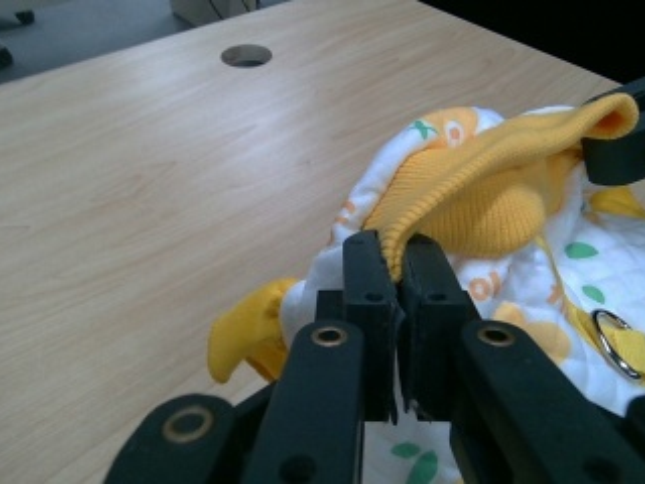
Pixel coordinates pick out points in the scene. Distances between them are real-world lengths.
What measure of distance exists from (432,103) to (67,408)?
0.337 meters

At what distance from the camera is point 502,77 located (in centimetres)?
41.0

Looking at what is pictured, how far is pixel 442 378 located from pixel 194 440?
0.137 ft

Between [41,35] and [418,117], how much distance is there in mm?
1832

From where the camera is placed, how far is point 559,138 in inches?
4.17

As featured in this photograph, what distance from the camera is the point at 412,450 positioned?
0.332ft

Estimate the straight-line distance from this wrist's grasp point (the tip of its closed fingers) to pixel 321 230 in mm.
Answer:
165

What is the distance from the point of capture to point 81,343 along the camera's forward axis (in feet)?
0.739

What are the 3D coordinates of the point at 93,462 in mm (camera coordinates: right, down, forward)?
(-97, 93, 188)

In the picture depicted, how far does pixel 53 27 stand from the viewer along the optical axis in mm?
1701

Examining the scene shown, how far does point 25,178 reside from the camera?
30.8 centimetres

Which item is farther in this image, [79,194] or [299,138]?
[299,138]

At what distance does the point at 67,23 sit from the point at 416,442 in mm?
2114

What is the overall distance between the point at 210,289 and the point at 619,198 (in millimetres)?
207

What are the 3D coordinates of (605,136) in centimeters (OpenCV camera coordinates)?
(9.3, -3.5, 13.9)

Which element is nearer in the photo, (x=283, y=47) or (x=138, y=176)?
(x=138, y=176)

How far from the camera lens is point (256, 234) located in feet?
0.899

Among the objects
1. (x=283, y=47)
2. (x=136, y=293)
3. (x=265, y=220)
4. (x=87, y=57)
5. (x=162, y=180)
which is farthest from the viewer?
(x=87, y=57)

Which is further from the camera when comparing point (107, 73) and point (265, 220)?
point (107, 73)

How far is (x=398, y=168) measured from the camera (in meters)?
0.116

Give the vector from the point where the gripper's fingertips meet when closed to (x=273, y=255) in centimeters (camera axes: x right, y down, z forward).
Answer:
(-4.4, 0.0, 15.1)

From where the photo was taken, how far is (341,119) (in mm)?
358

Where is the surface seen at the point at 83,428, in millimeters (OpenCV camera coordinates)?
(-106, 83, 198)

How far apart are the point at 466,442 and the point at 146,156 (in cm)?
31.2

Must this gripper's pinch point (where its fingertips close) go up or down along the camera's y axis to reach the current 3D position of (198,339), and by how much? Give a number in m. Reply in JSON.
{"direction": "down", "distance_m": 0.042}

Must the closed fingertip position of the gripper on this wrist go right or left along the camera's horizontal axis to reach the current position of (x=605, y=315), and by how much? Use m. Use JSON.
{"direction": "right", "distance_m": 0.088}

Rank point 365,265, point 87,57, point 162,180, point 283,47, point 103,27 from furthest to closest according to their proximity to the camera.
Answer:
point 103,27 > point 87,57 > point 283,47 > point 162,180 > point 365,265
